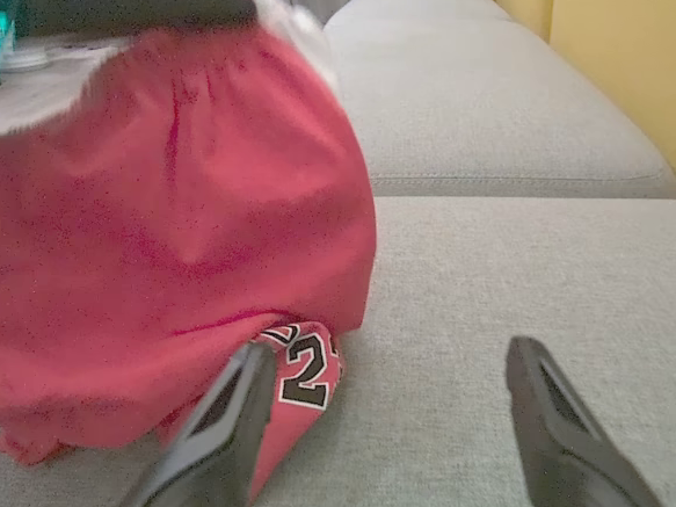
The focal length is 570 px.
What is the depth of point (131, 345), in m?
0.191
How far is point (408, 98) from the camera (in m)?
0.729
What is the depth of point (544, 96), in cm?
75.2
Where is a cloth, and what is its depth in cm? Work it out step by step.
Pixel: (128, 277)
Endpoints: (101, 447), (156, 28)
Span in pixels = sqrt((156 - 101)**2 + (447 - 28)**2) = 423 px
Actual span ~ 14.3 cm
Depth = focal length * actual span / span in pixels = 570 * 14.3 / 423 = 19.3 cm
